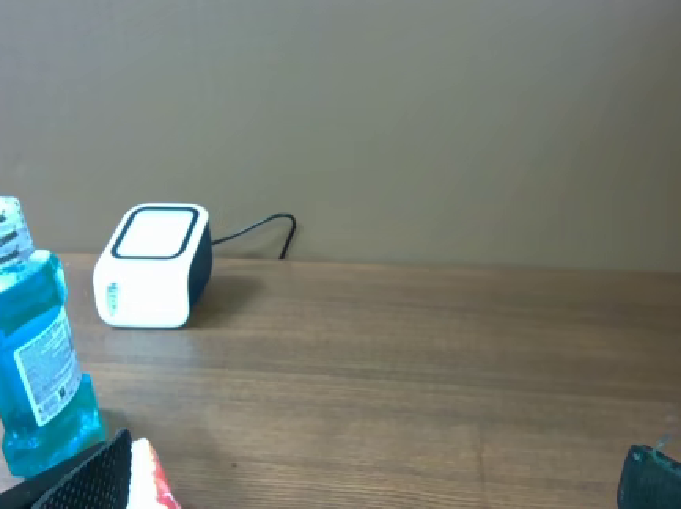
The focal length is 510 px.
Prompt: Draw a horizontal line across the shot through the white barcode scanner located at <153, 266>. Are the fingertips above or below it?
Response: In the shot, the fingertips are below the white barcode scanner located at <153, 266>.

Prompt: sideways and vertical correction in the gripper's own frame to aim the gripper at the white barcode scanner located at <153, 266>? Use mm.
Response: You'd move 207 millimetres left and 112 millimetres down.

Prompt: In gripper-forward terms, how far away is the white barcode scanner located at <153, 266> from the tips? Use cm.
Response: Roughly 36.2 centimetres ahead of the tips.

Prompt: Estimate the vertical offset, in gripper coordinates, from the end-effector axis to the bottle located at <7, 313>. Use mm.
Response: Shift 59 millimetres down.

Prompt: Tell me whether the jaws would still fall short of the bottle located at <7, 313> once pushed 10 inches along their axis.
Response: no

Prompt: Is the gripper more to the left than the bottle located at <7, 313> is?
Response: no

